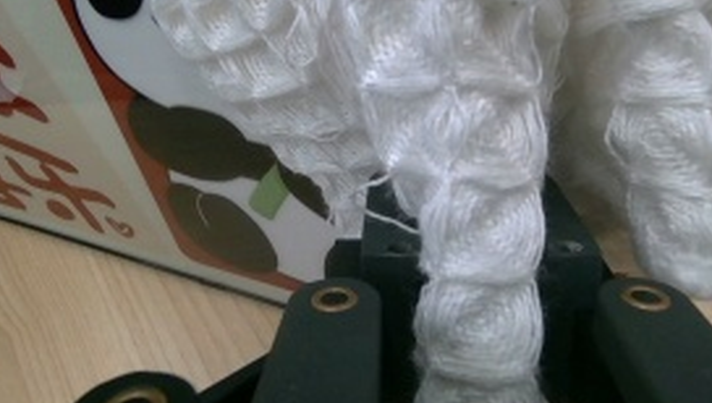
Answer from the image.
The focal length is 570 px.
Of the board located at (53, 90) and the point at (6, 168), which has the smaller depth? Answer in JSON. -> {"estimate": "board located at (53, 90)"}
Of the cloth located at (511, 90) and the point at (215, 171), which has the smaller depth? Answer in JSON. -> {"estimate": "cloth located at (511, 90)"}
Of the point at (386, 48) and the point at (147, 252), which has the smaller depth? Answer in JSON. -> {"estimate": "point at (386, 48)"}
